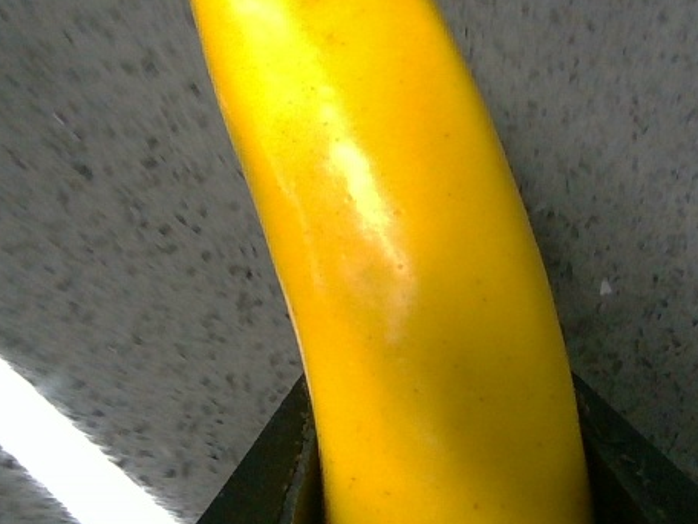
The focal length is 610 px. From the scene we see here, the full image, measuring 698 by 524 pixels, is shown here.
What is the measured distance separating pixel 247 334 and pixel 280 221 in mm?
63

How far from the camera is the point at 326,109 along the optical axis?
71 millimetres

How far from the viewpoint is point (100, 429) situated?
127 millimetres

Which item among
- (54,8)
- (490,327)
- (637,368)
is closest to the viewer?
(490,327)

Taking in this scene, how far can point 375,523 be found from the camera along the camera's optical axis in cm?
7.0

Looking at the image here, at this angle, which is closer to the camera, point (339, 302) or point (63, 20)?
point (339, 302)

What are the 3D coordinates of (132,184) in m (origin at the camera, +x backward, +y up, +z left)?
(-0.142, 0.018, 0.050)

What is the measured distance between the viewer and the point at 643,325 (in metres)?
0.137

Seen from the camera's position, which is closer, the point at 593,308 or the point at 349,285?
the point at 349,285

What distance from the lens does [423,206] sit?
2.74 inches

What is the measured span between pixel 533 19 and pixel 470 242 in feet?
0.371

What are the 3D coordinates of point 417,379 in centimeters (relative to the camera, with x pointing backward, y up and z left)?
(-6.8, -1.3, -0.8)

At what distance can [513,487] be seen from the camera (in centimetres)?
6.8

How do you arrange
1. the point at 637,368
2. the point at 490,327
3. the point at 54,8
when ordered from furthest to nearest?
the point at 54,8 > the point at 637,368 > the point at 490,327

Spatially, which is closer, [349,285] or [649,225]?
[349,285]

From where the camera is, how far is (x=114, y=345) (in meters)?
0.132

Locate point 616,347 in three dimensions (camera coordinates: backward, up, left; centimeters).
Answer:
(-13.5, -1.9, -6.0)

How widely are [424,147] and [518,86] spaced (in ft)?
0.307

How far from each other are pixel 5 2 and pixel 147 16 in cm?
3.6

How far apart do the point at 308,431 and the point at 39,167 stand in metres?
0.102

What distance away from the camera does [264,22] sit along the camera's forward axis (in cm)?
7.4

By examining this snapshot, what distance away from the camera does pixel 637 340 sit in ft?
0.445

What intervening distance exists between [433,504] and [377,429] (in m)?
0.010
